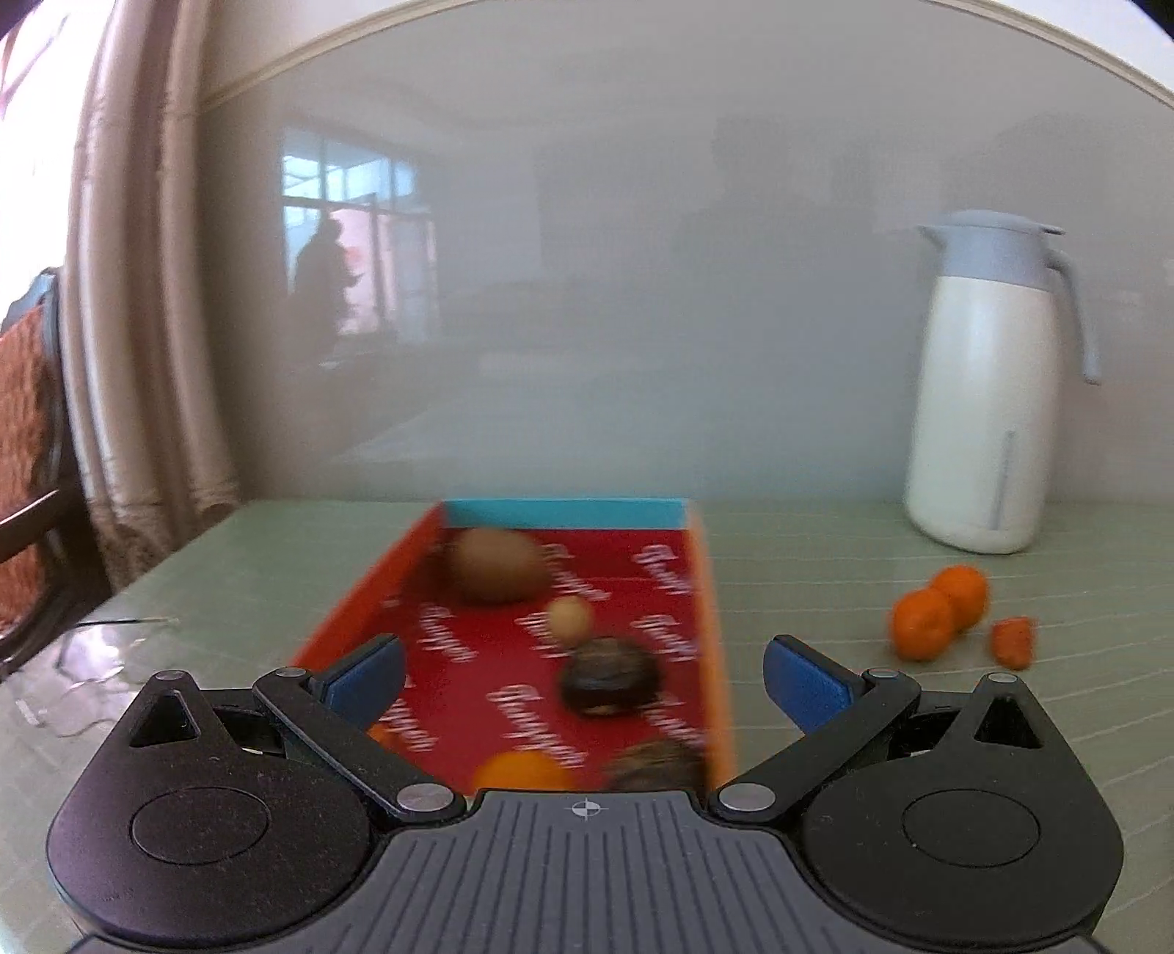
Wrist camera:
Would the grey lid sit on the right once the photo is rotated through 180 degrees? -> no
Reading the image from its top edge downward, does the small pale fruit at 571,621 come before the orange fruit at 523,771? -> yes
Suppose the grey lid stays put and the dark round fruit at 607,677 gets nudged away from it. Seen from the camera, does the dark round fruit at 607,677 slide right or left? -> left
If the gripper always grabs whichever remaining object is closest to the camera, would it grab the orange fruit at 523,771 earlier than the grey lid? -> yes
